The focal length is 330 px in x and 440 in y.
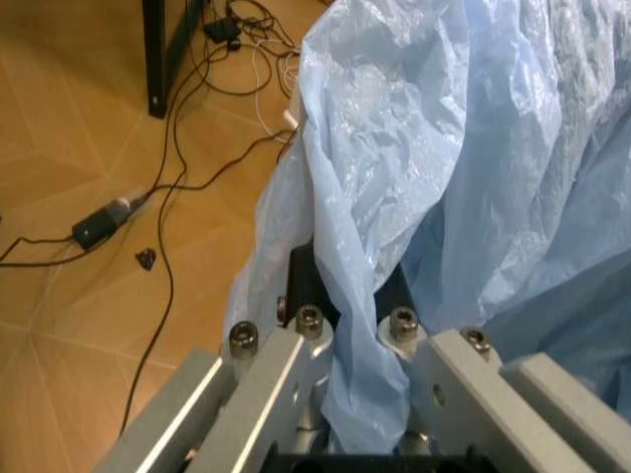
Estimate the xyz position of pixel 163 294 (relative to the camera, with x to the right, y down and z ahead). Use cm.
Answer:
(-41.6, 12.0, 88.7)

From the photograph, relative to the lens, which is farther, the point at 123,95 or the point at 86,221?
the point at 123,95

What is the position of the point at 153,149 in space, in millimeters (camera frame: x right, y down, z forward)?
(-551, -223, 1100)

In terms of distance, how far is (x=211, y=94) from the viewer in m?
1.310

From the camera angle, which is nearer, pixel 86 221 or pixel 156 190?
pixel 86 221

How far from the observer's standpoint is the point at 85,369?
749mm

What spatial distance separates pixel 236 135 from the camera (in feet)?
4.108

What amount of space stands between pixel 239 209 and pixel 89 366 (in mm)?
532

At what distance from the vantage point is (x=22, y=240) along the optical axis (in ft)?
2.728

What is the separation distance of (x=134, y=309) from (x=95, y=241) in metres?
0.184

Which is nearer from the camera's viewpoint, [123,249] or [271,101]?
[123,249]

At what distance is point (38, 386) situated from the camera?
0.707m

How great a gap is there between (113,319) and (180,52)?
86.1 cm

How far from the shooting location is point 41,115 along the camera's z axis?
3.349ft

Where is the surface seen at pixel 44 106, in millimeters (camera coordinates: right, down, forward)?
(-876, -314, 1039)

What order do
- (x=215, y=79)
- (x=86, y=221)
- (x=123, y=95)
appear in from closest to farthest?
(x=86, y=221) < (x=123, y=95) < (x=215, y=79)

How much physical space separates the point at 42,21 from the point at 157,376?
1150 millimetres

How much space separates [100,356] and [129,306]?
10.9cm

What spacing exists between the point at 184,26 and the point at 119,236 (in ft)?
2.586

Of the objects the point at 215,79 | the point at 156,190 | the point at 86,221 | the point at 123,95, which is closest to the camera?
the point at 86,221

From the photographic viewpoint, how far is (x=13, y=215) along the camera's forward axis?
854mm

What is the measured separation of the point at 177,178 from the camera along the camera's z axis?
1.076 meters

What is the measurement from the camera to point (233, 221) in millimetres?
1068
